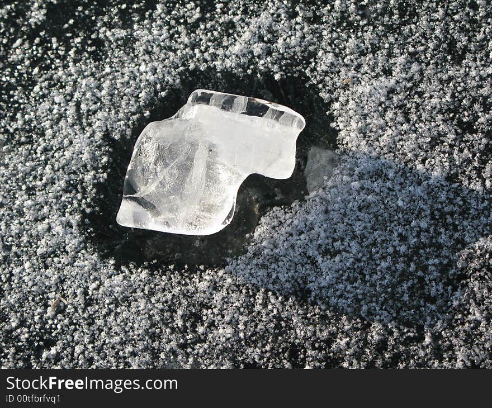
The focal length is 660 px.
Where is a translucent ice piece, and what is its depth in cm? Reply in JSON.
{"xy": [205, 161], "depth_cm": 39.9}
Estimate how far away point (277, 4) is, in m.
0.428
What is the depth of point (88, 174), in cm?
42.2
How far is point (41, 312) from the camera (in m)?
0.415
